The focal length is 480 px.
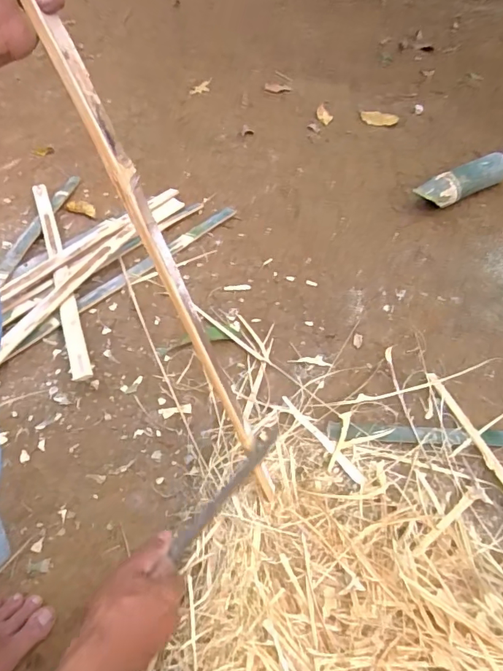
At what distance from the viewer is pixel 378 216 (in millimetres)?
1163

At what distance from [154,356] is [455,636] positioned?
1.951ft

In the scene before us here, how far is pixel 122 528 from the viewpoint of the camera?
65.2 centimetres

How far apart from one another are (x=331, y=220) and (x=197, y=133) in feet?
1.808

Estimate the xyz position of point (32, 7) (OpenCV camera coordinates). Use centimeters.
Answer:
(-17.2, -25.9, 38.1)

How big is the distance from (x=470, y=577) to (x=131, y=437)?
1.654 feet

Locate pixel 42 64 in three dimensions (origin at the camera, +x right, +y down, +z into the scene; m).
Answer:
(-0.894, -1.164, 2.074)

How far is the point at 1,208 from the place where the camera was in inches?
49.04

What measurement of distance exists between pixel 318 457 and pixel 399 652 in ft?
0.863

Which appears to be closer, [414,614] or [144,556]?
[144,556]

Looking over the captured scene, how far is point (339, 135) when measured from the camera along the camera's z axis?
4.841 ft

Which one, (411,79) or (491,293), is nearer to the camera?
(491,293)

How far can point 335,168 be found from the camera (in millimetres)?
1343

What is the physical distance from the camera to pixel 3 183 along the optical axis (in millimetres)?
1330

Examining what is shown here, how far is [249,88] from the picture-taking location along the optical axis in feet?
5.497

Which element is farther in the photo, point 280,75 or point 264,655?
point 280,75

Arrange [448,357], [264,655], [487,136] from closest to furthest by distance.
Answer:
[264,655]
[448,357]
[487,136]

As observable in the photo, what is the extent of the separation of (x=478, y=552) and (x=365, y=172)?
1.024 m

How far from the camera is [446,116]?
59.57 inches

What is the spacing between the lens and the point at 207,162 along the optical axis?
1.331 m

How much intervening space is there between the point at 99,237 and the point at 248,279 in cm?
35.3

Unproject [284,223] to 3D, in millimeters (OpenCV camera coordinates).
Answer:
(79, -263, 1123)

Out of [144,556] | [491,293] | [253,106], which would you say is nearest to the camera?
[144,556]
